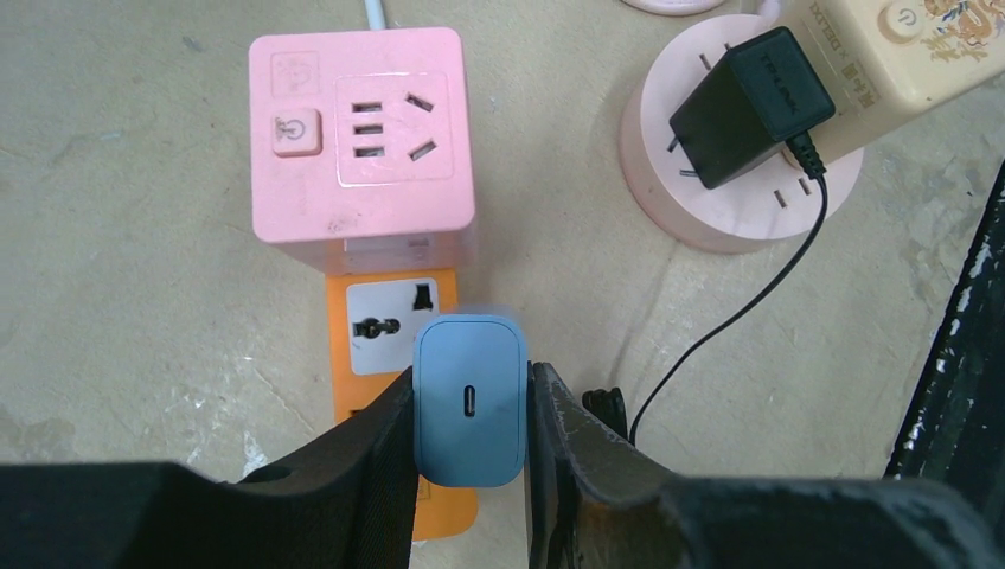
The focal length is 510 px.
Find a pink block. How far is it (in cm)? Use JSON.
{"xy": [360, 142], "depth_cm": 13.5}
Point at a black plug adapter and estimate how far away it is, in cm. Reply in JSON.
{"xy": [759, 101], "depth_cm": 16.2}
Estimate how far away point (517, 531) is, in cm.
21.6
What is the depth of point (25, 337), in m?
0.207
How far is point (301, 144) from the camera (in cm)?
13.2
